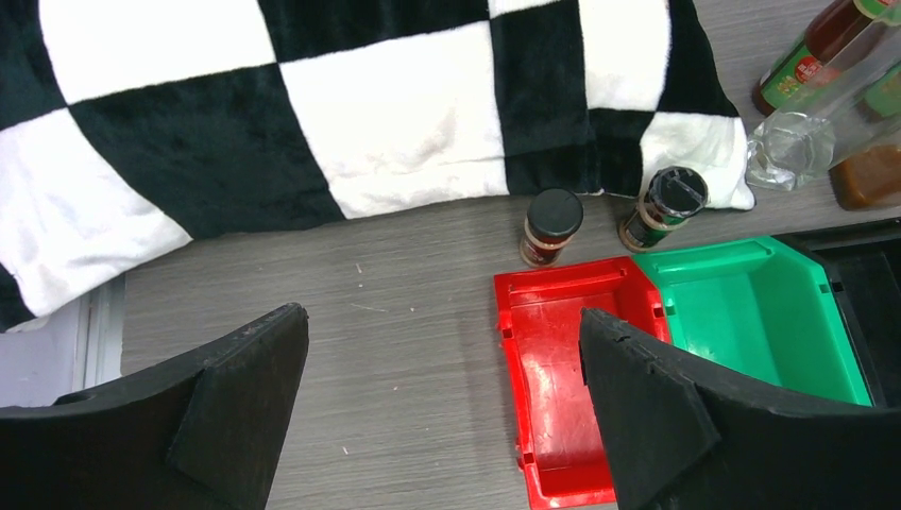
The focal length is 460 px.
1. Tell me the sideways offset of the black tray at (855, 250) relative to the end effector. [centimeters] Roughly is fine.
It comes to 35 cm to the right.
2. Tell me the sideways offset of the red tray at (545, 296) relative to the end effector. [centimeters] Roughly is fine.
It comes to 9 cm to the right.
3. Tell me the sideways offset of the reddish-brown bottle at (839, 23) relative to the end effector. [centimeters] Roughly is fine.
It comes to 30 cm to the right.
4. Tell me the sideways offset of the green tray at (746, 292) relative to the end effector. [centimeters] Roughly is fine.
It comes to 27 cm to the right.
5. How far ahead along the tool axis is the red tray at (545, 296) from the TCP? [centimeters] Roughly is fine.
The red tray at (545, 296) is 15 cm ahead.
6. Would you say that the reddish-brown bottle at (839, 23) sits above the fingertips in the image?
Yes.
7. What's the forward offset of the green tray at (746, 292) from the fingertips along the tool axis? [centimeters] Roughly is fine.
16 cm in the pointing direction.
